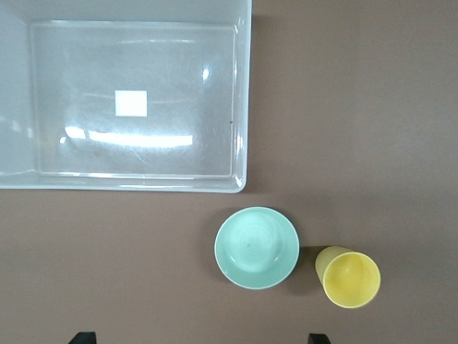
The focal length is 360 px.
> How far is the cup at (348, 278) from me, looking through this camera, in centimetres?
51.9 centimetres
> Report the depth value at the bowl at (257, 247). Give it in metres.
0.548 metres
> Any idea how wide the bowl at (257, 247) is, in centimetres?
12.4 centimetres
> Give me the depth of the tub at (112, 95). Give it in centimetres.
51.3 centimetres
